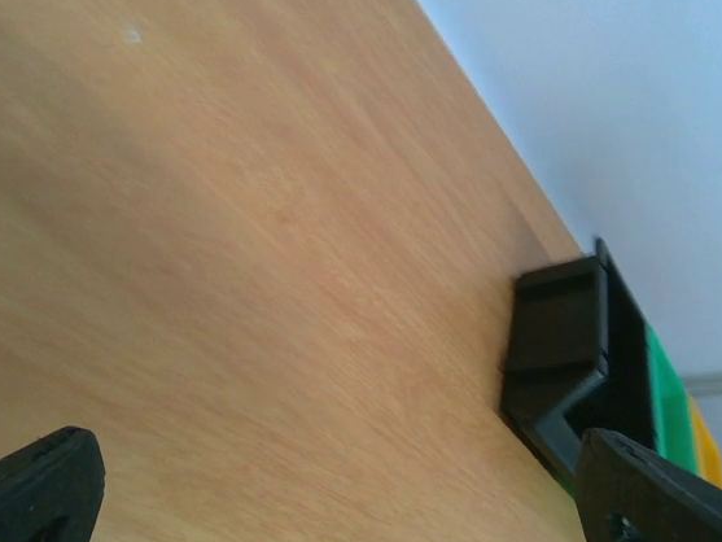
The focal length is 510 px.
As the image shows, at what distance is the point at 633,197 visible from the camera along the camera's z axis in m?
0.630

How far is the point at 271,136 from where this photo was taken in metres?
0.277

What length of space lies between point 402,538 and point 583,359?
18.3 cm

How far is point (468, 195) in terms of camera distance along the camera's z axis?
452 mm

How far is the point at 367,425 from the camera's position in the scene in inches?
10.80

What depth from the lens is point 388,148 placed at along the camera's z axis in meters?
0.368

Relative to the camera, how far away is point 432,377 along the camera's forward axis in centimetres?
33.4

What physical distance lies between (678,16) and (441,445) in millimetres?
439

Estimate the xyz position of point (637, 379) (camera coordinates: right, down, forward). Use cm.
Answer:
(24.2, 9.5, 45.2)

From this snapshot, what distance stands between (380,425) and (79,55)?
0.754 ft

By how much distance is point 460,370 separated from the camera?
363 mm

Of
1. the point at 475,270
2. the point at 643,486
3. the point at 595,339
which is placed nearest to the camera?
the point at 643,486

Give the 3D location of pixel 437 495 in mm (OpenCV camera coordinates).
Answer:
(46, 135, 304)

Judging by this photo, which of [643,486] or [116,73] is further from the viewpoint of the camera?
[116,73]

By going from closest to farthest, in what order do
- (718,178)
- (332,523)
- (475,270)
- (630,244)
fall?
(332,523) < (475,270) < (718,178) < (630,244)

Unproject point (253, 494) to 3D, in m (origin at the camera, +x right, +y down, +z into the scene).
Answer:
(-0.045, 0.094, 0.210)

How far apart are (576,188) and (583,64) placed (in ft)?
0.536

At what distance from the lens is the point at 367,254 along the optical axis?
315 mm

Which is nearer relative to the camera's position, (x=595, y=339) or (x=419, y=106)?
(x=595, y=339)

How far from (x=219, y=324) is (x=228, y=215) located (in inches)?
2.12

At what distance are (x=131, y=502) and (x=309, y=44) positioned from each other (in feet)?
0.920

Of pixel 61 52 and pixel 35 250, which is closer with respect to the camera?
pixel 35 250

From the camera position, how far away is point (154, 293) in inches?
7.88
